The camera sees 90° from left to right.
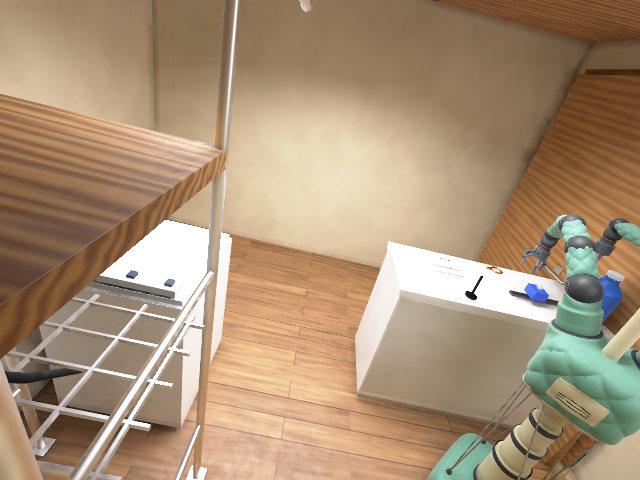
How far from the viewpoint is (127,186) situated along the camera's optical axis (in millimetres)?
522

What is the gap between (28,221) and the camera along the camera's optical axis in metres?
0.39

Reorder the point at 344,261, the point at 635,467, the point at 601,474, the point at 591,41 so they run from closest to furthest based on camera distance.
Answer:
1. the point at 635,467
2. the point at 601,474
3. the point at 591,41
4. the point at 344,261

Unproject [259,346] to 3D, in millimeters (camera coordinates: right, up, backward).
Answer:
(-444, -782, -2369)

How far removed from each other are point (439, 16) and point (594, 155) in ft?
5.17

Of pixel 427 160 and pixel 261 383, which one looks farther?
pixel 427 160

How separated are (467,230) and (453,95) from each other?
1.38 metres

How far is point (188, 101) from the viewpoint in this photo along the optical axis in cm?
302.7

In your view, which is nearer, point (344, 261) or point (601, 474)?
point (601, 474)

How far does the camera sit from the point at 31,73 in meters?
1.78

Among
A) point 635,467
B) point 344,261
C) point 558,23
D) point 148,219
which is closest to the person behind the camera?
point 148,219

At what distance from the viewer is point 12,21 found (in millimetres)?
1623

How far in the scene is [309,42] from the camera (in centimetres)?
274.2

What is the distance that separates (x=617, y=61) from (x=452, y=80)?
43.85 inches

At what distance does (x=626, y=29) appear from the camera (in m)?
2.09

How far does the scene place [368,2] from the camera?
2.59 metres

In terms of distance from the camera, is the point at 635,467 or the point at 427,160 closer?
the point at 635,467

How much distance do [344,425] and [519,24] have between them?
3275mm

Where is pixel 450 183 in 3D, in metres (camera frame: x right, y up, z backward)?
(1.306, 0.565, -3.227)

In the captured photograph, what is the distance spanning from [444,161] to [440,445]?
7.789 ft

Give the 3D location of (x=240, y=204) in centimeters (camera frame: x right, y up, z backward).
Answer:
(-85.9, 38.3, -348.4)

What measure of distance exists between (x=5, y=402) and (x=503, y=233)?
3.40 m

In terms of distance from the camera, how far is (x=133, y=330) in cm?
143.8
